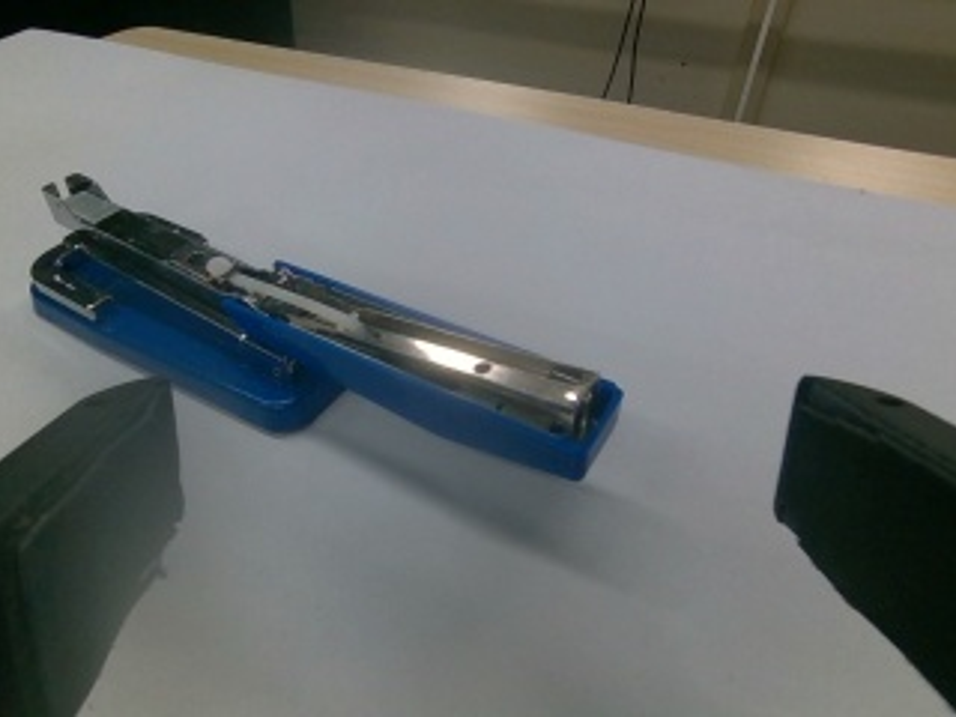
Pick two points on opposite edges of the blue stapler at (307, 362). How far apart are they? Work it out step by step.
Physical span ≈ 4.7 cm
Opposite edges: (281, 432), (338, 281)
Span in pixels = sqrt((338 - 281)^2 + (432 - 281)^2) = 161 px
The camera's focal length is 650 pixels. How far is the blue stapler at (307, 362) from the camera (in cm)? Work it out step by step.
Distance = focal length * physical span / span in pixels = 650 * 4.7 / 161 = 19.0 cm
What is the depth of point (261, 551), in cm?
16.4
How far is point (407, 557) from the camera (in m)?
0.162
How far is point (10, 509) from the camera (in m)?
0.059
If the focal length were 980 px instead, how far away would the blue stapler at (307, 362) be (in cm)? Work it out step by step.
Distance = focal length * physical span / span in pixels = 980 * 4.7 / 161 = 28.6 cm
